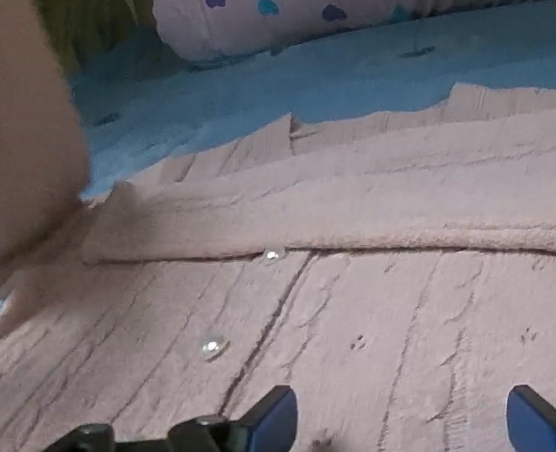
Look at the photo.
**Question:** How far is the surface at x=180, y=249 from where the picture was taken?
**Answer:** 33.4 centimeters

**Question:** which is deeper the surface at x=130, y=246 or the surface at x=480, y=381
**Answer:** the surface at x=130, y=246

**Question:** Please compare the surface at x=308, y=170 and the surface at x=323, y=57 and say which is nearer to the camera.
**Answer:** the surface at x=308, y=170

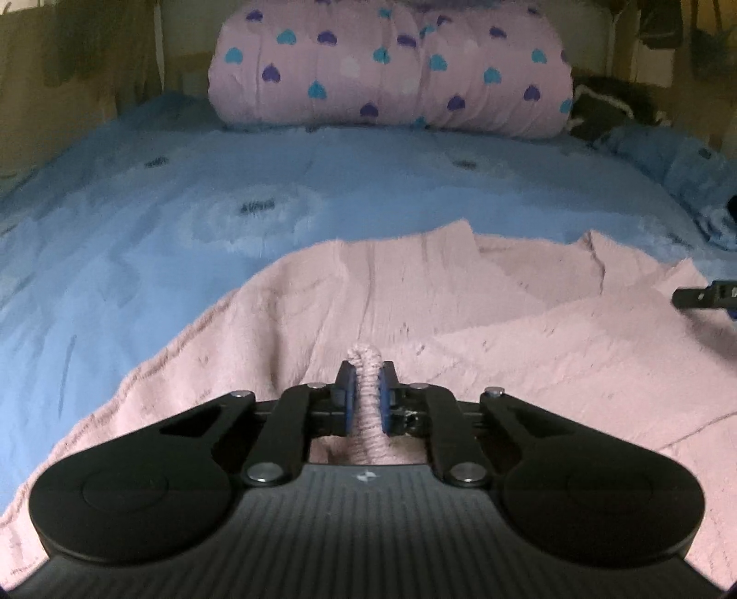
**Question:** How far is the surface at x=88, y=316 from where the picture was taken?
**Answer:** 22.3 centimeters

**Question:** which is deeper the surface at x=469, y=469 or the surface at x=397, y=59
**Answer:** the surface at x=397, y=59

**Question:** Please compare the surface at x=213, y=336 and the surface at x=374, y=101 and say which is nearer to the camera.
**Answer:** the surface at x=213, y=336

